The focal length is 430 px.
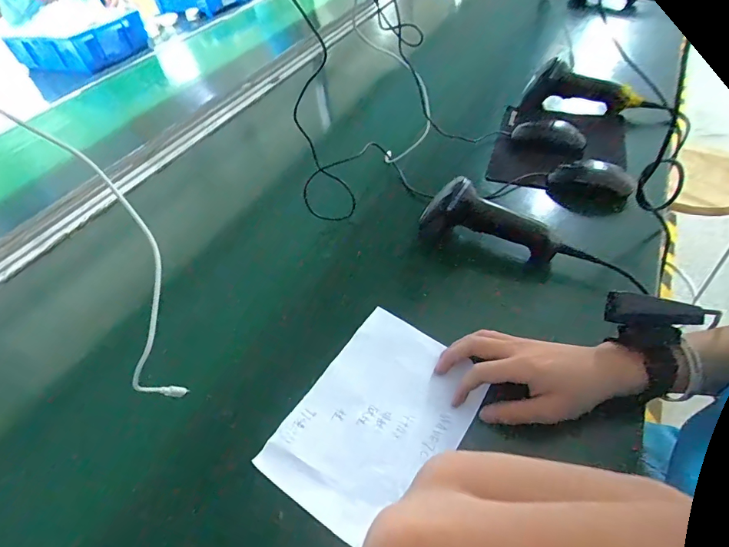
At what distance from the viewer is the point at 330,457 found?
39.4cm

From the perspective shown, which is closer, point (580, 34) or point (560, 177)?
point (560, 177)

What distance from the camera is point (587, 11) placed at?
1.205 meters

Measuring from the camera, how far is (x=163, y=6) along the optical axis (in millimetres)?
1523

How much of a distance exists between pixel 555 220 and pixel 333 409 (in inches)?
16.60

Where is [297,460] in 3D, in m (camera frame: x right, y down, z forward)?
(-0.061, 0.171, 0.391)

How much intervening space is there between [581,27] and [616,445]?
4.048ft

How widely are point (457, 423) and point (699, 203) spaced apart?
3.549ft

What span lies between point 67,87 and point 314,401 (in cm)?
131.3

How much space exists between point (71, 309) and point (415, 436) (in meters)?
2.320

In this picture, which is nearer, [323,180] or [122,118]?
[323,180]

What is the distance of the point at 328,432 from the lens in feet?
1.344

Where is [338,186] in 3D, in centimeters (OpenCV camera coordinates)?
(-3.7, -12.3, 60.6)

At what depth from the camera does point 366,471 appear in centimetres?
38.3

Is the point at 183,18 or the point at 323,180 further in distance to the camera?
the point at 183,18

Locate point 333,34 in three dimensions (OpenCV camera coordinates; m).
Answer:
(-0.106, -0.823, 1.472)

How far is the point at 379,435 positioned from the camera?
40.4 centimetres

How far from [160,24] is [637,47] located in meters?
1.563

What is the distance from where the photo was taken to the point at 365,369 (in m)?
0.451

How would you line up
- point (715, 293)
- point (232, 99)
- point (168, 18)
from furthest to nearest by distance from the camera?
point (168, 18), point (715, 293), point (232, 99)

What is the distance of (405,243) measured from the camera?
2.033 feet

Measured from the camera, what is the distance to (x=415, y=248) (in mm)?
617

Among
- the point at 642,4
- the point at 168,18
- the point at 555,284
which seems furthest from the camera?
the point at 168,18
